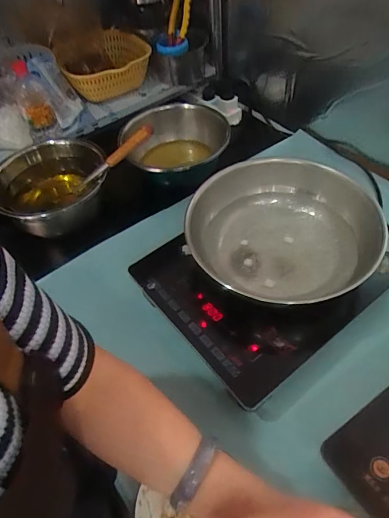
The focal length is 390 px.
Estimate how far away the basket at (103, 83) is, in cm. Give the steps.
Edges: (78, 93), (144, 40)
Real size ~ 22.1 cm
Apparent size = sqrt((144 - 78)**2 + (93 - 40)**2) = 85 px
Depth = focal length * real size / apparent size = 390 * 22.1 / 85 = 101.4 cm
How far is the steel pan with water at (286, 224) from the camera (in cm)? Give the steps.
Edges: (184, 231), (387, 231)
Real size ~ 33.8 cm
Apparent size = 387 - 184 = 203 px
Depth = focal length * real size / apparent size = 390 * 33.8 / 203 = 64.9 cm
